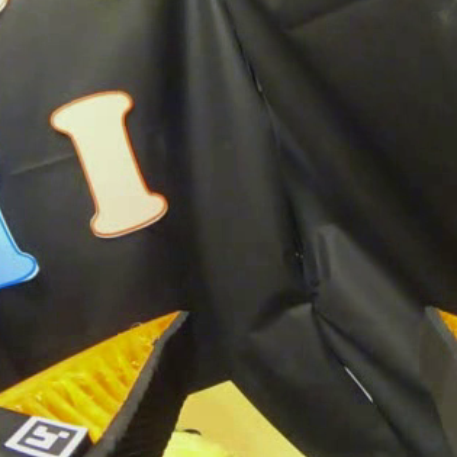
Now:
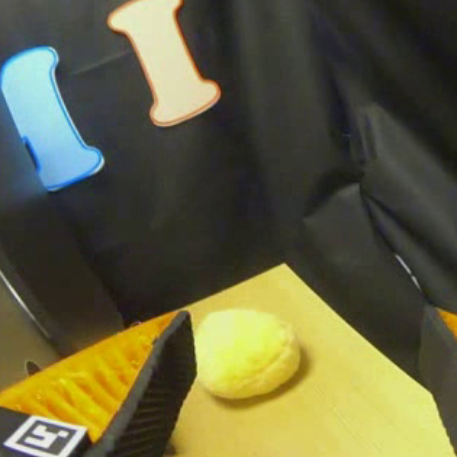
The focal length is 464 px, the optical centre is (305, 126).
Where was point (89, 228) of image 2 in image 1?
[18, 334]
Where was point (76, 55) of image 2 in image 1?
[14, 154]
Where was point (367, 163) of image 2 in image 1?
[321, 284]
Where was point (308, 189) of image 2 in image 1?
[257, 306]
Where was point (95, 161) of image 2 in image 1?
[28, 268]
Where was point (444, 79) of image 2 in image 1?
[410, 213]
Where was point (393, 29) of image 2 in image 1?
[358, 155]
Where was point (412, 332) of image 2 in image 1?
[363, 444]
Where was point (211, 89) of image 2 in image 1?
[157, 202]
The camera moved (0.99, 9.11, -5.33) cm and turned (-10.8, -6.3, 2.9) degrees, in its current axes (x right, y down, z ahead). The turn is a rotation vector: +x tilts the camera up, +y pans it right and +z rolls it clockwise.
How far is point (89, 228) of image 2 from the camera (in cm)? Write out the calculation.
Same point in image 1: (18, 334)
Lens distortion: too large to triangulate
Depth ~ 82.0 cm
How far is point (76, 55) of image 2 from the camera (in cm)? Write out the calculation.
Same point in image 1: (14, 154)
Lens distortion: too large to triangulate
Depth ~ 80.4 cm
